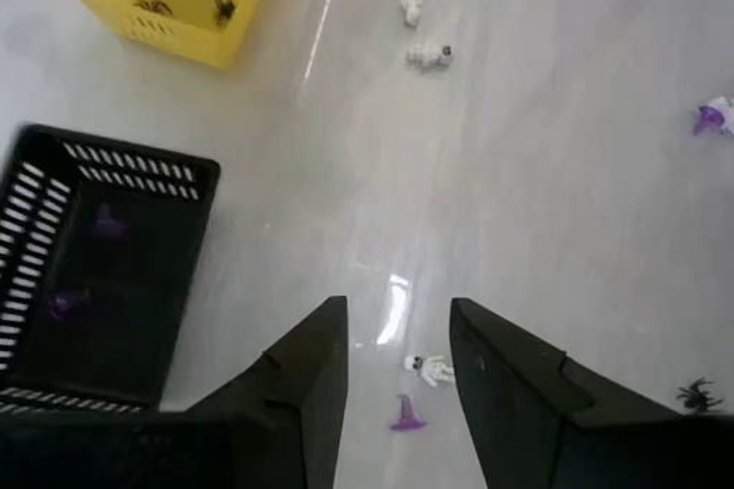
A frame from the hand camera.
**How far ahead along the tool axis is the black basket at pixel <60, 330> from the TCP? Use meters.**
Depth-wise, along the approach, the black basket at pixel <60, 330> lies in front of the fingers by 0.14 meters.

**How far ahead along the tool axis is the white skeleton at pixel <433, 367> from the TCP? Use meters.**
Depth-wise, along the approach, the white skeleton at pixel <433, 367> lies in front of the fingers by 0.15 meters.

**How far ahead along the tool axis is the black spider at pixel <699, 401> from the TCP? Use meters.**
Depth-wise, along the approach, the black spider at pixel <699, 401> lies in front of the fingers by 0.17 meters.

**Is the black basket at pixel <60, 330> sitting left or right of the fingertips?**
With respect to the fingers, the black basket at pixel <60, 330> is located on the left.

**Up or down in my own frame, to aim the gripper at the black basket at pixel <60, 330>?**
In the end effector's frame, the vertical direction toward the black basket at pixel <60, 330> is down.

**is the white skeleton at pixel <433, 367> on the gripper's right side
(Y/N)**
Y

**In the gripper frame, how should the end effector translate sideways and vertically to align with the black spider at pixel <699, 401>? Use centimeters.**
The alignment correction needed for the black spider at pixel <699, 401> in the end effector's frame is 23 centimeters to the right and 16 centimeters down.

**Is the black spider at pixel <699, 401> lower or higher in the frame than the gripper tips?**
In the frame, the black spider at pixel <699, 401> appears lower than the gripper tips.

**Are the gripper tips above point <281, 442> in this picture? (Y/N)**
Y.

